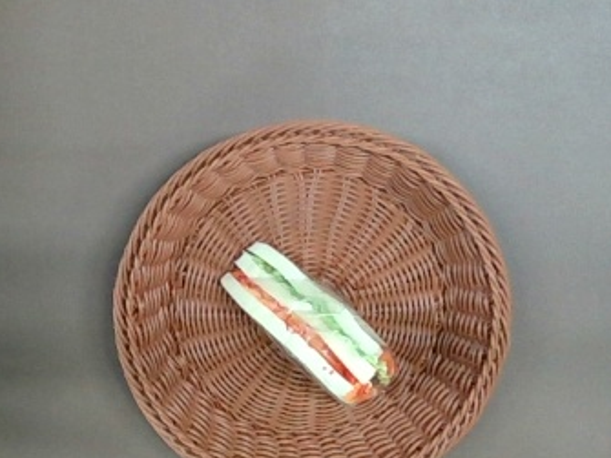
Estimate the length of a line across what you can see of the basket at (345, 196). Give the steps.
Real size ≈ 28.8 cm
Edge pixels: (118, 341), (505, 278)
Size in pixels = sqrt((505 - 118)^2 + (341 - 278)^2) = 392 px
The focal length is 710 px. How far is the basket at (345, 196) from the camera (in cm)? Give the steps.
Depth = focal length * real size / size in pixels = 710 * 28.8 / 392 = 52.2 cm
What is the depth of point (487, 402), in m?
0.53
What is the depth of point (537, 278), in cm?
56.4
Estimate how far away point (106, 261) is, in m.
0.58
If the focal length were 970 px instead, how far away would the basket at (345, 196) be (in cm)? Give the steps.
Depth = focal length * real size / size in pixels = 970 * 28.8 / 392 = 71.3 cm
